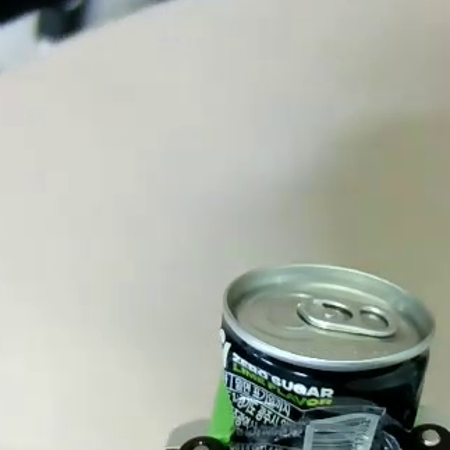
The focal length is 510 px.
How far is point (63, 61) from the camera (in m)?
0.196
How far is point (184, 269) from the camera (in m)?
0.239
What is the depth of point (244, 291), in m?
0.131
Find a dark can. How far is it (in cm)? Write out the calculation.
Location: (316, 336)
Edge pixels: (224, 345), (428, 347)
Size in pixels = sqrt((428 - 224)^2 + (347 - 345)^2) = 204 px
Actual size: about 4.7 cm
Depth = focal length * actual size / size in pixels = 510 * 4.7 / 204 = 11.8 cm
